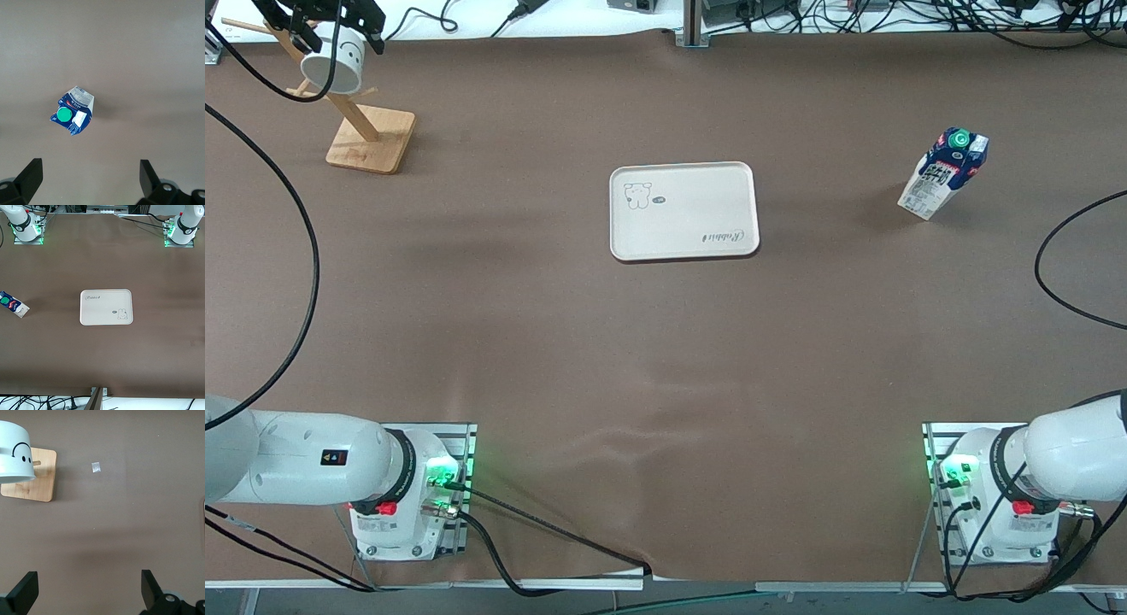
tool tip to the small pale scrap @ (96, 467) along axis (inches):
15.6
